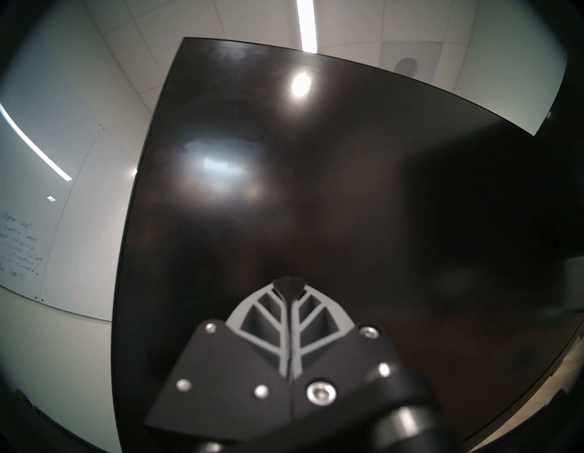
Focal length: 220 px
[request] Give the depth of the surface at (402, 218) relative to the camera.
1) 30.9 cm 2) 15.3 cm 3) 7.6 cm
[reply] 2) 15.3 cm
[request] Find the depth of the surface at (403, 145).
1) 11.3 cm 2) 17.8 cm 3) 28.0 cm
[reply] 2) 17.8 cm
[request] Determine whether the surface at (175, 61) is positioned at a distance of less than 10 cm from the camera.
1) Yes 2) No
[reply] 2) No
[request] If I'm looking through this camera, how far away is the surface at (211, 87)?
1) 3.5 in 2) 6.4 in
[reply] 2) 6.4 in
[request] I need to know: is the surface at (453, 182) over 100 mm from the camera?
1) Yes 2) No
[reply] 1) Yes
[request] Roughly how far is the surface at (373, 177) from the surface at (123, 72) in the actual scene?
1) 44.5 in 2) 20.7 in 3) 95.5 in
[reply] 3) 95.5 in
